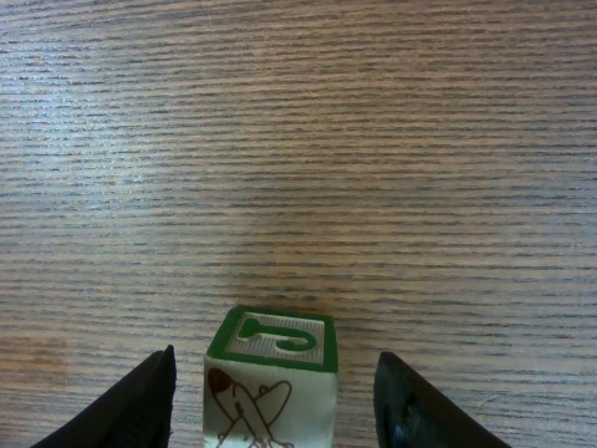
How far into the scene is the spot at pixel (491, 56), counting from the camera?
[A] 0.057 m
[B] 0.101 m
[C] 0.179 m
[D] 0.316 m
[B]
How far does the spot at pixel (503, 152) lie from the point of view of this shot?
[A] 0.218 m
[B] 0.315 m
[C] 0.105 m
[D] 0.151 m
[C]
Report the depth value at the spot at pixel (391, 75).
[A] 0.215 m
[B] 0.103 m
[B]
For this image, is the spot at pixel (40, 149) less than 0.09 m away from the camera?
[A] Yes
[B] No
[B]
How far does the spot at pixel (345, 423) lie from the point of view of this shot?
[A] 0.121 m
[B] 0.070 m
[A]
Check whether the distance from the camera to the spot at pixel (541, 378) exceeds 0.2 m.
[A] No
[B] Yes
[A]
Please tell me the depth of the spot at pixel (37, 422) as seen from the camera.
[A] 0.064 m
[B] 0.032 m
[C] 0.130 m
[C]
